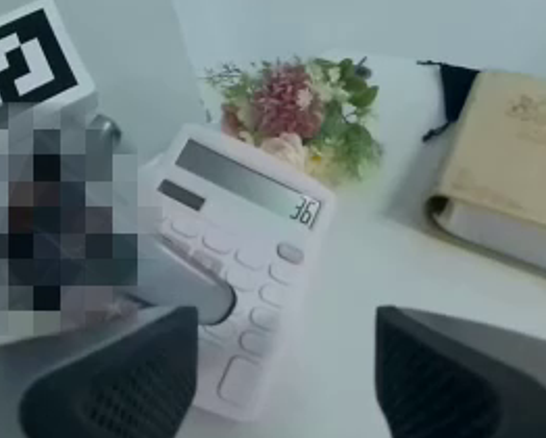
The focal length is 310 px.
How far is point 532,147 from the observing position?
0.203 metres

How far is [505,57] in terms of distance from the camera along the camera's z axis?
0.543 metres

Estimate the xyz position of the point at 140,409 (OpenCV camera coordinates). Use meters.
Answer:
(-0.034, 0.052, 0.077)

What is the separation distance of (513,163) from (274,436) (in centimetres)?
23.9

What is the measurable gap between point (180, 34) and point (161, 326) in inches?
14.36

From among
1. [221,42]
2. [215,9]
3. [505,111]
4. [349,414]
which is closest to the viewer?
[349,414]

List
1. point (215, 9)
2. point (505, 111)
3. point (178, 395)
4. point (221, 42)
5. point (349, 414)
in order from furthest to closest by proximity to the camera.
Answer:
1. point (221, 42)
2. point (215, 9)
3. point (505, 111)
4. point (349, 414)
5. point (178, 395)

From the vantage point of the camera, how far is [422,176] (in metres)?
0.269

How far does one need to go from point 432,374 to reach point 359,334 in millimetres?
128

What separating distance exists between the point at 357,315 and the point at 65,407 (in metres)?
0.176

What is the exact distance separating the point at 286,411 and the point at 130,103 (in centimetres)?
41.5

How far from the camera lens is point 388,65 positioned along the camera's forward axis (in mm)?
436

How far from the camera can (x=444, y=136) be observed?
298 millimetres

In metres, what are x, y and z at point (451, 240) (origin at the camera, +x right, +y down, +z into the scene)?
(0.133, 0.020, 0.220)

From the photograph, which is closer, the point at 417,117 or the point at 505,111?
the point at 505,111

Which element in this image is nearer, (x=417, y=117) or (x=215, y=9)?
(x=417, y=117)

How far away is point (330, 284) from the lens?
217mm

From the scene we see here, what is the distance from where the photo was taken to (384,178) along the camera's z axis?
0.275 m

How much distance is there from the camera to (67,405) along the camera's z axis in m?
0.053

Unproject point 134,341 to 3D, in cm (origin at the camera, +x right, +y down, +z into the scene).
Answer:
(-3.6, 3.3, 7.8)

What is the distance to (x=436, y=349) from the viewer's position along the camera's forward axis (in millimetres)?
69

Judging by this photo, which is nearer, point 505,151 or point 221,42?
point 505,151

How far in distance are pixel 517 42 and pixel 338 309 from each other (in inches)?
28.76
